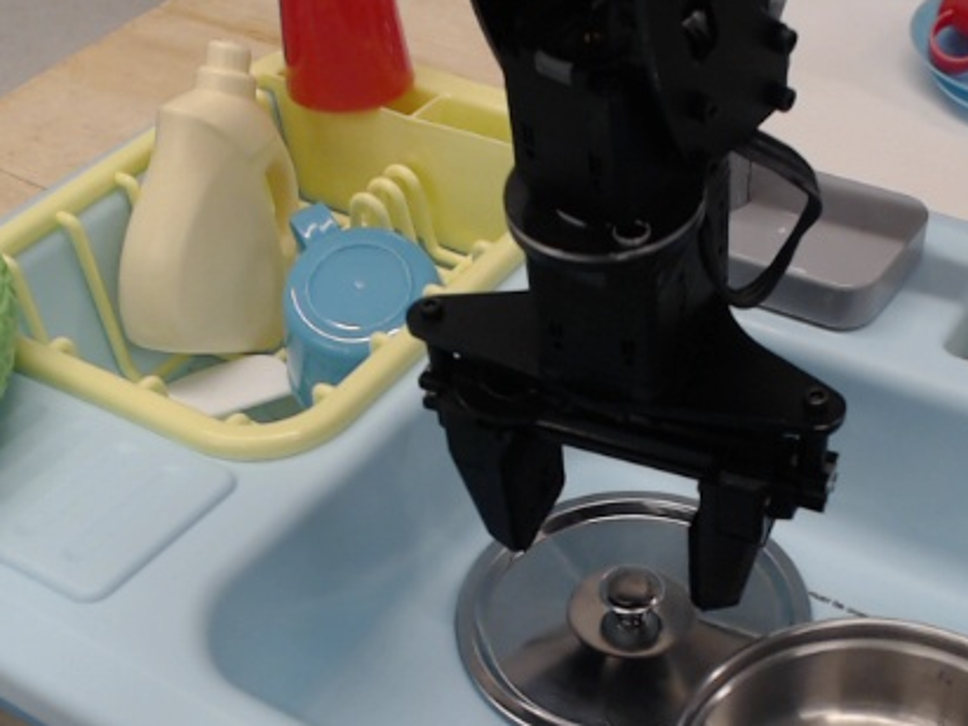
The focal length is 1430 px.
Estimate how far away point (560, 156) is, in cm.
26.2
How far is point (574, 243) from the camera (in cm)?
26.7
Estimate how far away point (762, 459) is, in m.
0.308
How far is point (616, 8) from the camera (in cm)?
25.4
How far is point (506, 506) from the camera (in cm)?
34.8
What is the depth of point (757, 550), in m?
0.323
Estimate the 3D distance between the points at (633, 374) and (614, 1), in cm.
7.5
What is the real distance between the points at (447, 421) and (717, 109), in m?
0.106
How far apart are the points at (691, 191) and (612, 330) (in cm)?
3.3
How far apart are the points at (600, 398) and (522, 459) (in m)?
0.050
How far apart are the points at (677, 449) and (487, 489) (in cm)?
5.2
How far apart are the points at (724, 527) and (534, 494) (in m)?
0.064
